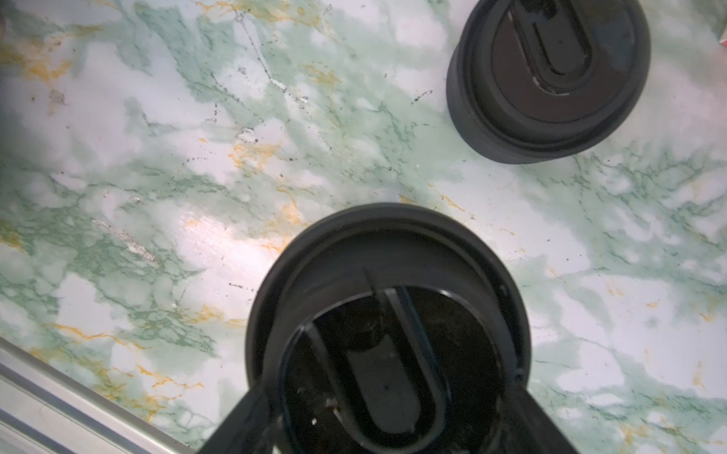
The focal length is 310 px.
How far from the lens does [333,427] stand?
0.291 ft

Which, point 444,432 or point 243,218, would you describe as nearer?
point 444,432

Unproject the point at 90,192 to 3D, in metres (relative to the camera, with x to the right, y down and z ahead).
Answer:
(-0.176, -0.022, 0.210)

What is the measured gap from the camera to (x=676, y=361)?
204mm

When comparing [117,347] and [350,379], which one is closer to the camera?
[350,379]

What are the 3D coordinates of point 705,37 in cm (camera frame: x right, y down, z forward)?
(20.8, -10.9, 16.9)

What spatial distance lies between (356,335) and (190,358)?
0.639 feet

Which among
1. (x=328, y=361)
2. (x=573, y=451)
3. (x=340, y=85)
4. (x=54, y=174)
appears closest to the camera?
(x=573, y=451)

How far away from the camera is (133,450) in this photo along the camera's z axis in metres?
0.24

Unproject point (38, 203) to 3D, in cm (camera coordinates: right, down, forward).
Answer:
(-21.1, -1.5, 21.3)

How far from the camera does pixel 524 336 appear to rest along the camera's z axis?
0.09 meters

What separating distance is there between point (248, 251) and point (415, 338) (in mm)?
159

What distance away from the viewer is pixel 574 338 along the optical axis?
20.6 cm

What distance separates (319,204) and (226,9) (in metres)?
0.12

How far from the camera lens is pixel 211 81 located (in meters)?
0.19

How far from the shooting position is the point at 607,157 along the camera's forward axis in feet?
0.60

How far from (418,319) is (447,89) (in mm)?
147

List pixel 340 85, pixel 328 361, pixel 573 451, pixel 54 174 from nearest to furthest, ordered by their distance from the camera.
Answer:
pixel 573 451 → pixel 328 361 → pixel 340 85 → pixel 54 174

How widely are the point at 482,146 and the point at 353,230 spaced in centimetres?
11.5

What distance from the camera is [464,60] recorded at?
0.15 meters

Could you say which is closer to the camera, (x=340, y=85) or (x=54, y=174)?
(x=340, y=85)

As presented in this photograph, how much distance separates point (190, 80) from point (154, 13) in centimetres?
4.2

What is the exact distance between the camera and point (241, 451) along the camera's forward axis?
0.07 metres
